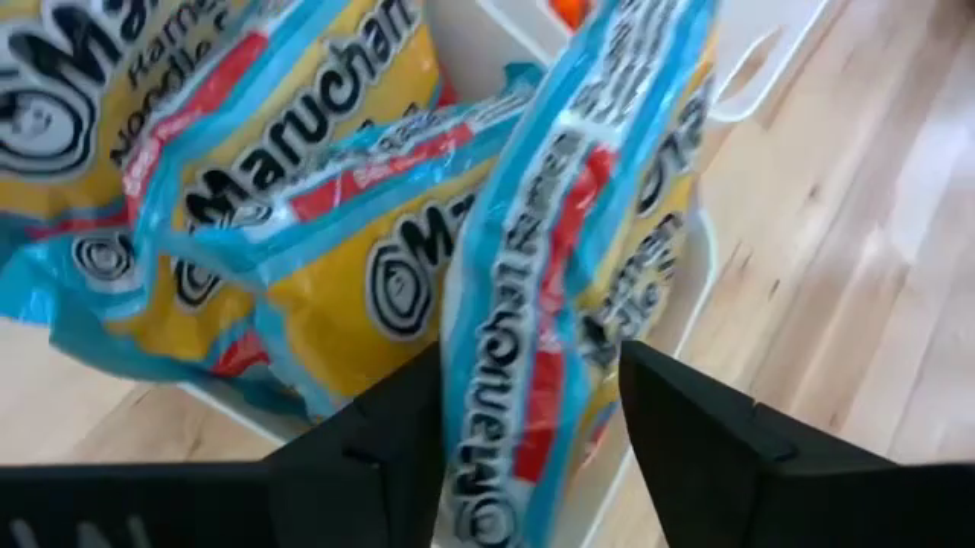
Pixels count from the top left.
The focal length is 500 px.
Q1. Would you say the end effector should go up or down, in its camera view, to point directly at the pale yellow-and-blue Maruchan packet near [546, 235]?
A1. Up

